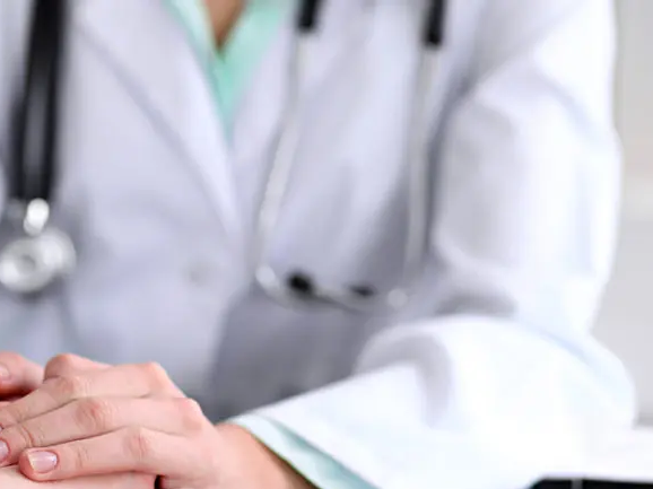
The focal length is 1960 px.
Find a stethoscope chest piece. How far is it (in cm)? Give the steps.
Location: (36, 253)
Edges: (17, 293), (48, 203)
Size in pixels = √((48 - 17)² + (293 - 203)²) = 95 px
True size ≈ 6.6 cm
Depth = focal length · true size / size in pixels = 1960 · 6.6 / 95 = 136.2 cm
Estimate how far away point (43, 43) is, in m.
1.375
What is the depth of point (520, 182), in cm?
126.3
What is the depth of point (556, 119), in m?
1.281
